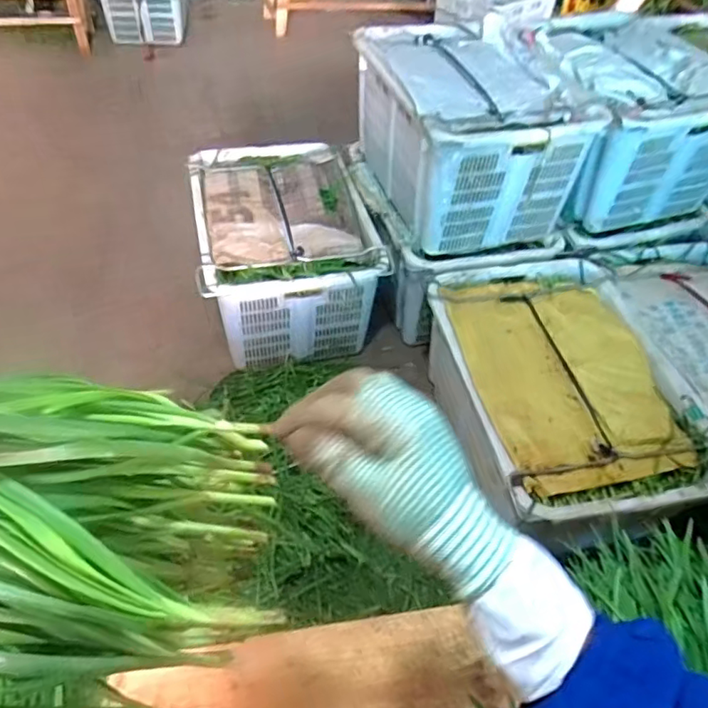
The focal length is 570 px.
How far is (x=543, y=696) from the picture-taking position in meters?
0.283

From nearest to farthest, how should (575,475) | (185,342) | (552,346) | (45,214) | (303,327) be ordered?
(575,475)
(552,346)
(303,327)
(185,342)
(45,214)

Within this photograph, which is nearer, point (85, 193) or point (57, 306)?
point (57, 306)

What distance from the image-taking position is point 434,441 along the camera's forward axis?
31.0 centimetres

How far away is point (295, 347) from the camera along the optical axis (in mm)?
1696

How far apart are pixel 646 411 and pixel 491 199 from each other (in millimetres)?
628

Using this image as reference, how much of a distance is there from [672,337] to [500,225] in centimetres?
52.0

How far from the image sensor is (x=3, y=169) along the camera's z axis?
2443mm

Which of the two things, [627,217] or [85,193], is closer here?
[627,217]

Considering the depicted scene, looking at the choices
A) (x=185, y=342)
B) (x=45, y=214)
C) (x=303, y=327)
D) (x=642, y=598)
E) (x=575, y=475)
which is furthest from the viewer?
(x=45, y=214)

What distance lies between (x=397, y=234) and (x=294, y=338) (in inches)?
16.44

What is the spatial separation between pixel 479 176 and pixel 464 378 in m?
0.490

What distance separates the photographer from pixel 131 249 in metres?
2.225

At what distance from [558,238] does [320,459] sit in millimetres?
1552

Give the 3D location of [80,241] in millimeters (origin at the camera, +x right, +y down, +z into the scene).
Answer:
(-1071, -440, 2235)

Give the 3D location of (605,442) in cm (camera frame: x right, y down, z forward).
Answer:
(53.5, 18.9, 121.2)

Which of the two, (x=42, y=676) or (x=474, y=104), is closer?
(x=42, y=676)

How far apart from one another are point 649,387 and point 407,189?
0.799 m

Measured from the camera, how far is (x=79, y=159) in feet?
8.386

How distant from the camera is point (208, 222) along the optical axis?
62.54 inches

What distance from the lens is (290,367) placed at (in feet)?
5.517

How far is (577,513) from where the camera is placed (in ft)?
3.467

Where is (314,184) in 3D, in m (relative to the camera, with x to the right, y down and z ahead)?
(-0.121, -0.519, 1.742)
